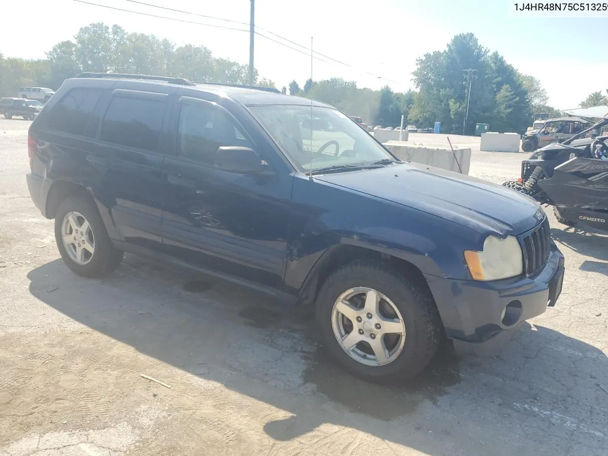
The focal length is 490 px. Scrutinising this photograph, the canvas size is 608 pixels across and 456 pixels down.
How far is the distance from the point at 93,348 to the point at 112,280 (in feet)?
4.62

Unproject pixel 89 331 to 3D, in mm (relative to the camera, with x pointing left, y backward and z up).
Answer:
(1674, -3877, -812)

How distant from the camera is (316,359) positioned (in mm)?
3605

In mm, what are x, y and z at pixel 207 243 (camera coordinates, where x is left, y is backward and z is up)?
(756, -3895, -119)

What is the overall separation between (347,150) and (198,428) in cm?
250

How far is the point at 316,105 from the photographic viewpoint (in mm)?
4715

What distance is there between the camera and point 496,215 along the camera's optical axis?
3.23 meters

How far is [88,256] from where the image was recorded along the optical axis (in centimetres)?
488

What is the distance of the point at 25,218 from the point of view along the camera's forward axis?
279 inches

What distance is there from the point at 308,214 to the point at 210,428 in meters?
1.46

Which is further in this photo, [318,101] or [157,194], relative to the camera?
[318,101]

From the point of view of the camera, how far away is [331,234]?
129 inches

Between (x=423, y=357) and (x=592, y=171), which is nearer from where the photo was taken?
(x=423, y=357)

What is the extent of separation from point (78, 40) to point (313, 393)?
8698 cm

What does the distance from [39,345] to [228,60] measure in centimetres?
7085

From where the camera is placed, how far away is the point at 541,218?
11.9 feet

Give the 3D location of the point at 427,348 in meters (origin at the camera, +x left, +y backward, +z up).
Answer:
(-0.78, -3.09, -0.75)

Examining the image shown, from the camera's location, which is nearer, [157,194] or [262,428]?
[262,428]

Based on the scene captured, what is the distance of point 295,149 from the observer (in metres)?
3.71

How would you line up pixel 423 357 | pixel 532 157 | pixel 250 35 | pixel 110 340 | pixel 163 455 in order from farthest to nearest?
pixel 250 35 > pixel 532 157 > pixel 110 340 > pixel 423 357 > pixel 163 455

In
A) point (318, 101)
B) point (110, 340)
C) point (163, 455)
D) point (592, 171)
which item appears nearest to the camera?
point (163, 455)

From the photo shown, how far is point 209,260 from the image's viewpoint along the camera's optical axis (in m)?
3.96

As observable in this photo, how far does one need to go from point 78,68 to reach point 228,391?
279 ft
